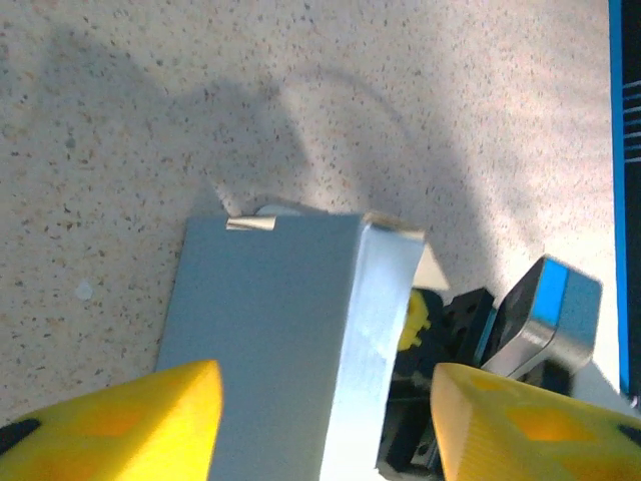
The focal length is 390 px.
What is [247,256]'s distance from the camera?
164 millimetres

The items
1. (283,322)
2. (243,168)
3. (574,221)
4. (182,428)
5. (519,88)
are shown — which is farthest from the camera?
(574,221)

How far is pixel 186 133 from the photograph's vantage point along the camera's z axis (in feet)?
0.707

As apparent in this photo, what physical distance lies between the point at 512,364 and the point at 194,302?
14.1 centimetres

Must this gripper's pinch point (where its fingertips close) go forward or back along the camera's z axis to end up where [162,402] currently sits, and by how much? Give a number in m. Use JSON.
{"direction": "back", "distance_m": 0.024}

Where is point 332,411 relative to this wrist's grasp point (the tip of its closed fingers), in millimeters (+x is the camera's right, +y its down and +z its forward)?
(2, 19, 27)

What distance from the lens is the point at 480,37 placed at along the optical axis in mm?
367

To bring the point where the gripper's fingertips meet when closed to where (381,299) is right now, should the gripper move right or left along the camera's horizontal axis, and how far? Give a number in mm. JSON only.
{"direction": "right", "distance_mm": 18}

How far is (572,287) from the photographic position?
0.144 metres

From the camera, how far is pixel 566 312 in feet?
0.448

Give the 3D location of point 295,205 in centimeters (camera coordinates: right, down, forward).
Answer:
(-1.6, -2.2, 25.5)

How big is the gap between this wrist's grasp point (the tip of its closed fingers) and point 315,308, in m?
0.039

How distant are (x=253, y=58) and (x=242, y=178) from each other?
0.075 meters

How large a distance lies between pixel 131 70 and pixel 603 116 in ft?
1.935

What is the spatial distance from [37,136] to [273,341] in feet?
0.477

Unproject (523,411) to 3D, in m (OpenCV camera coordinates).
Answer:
(0.036, 0.030, 0.069)

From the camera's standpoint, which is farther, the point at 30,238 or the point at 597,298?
the point at 30,238

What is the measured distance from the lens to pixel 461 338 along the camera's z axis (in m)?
0.192

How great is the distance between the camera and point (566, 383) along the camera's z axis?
4.97 inches

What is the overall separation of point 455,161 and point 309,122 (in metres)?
0.154

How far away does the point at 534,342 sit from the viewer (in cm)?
13.2

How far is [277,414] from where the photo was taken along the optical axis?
0.442ft

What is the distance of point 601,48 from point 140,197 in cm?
61.5

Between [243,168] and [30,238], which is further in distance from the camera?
[243,168]

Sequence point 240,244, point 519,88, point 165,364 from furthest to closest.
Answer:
1. point 519,88
2. point 165,364
3. point 240,244

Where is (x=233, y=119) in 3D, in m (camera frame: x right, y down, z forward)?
(-0.051, -0.071, 0.230)

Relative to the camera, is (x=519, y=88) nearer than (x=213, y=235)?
No
